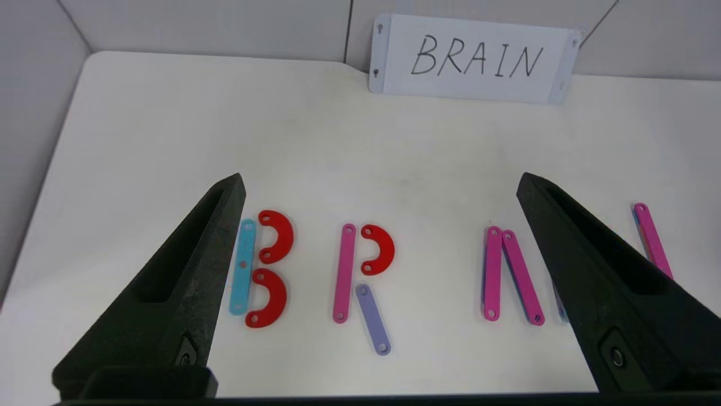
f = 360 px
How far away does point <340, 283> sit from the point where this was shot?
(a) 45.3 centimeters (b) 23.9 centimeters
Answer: (a)
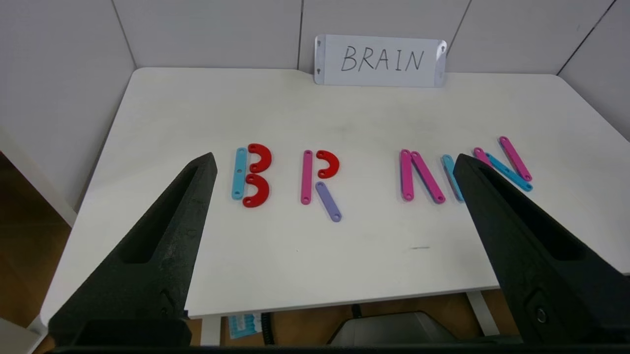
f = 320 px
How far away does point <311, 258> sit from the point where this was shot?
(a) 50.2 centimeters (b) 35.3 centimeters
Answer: (a)
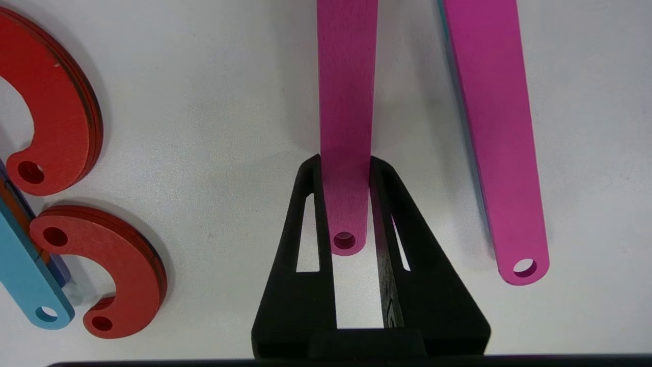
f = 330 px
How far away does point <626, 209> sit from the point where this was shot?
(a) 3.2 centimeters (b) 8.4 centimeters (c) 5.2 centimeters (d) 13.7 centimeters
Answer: (d)
